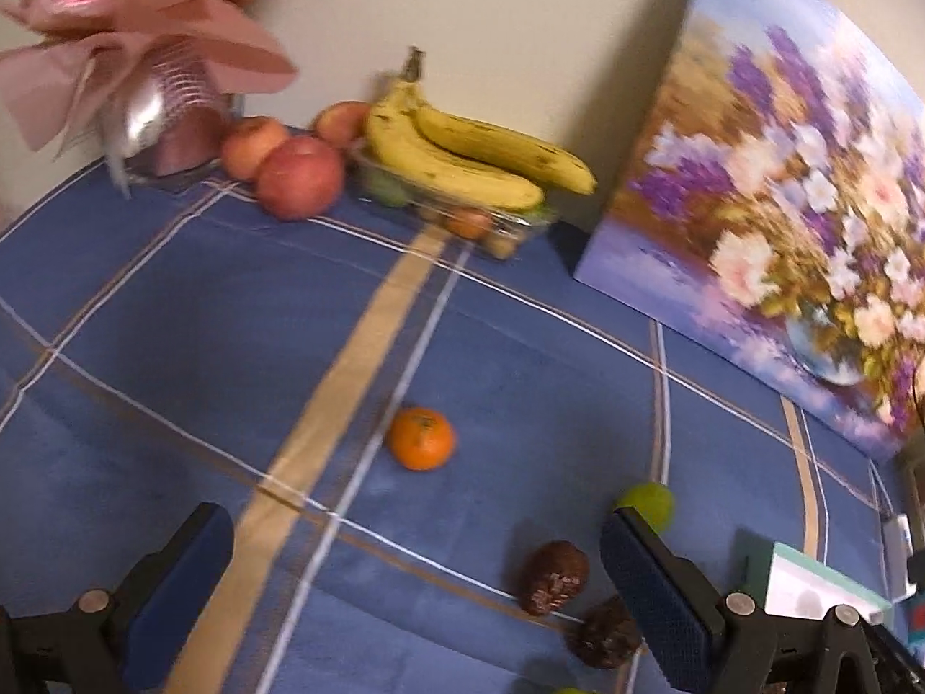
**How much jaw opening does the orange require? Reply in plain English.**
Edge to edge, the orange spans 38 millimeters.

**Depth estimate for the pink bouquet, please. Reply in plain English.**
In camera coordinates, the pink bouquet has a depth of 183 millimeters.

